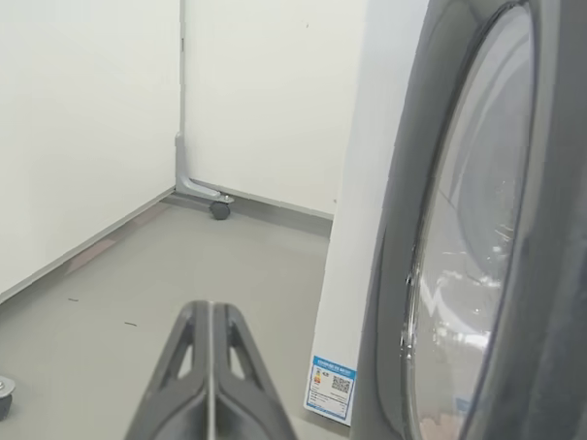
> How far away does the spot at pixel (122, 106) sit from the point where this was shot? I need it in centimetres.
The depth is 111.9 centimetres.
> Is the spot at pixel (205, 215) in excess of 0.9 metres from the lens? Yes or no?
Yes.
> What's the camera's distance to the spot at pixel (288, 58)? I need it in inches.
Approximately 47.2 inches.
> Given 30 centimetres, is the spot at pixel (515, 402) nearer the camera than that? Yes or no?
Yes.
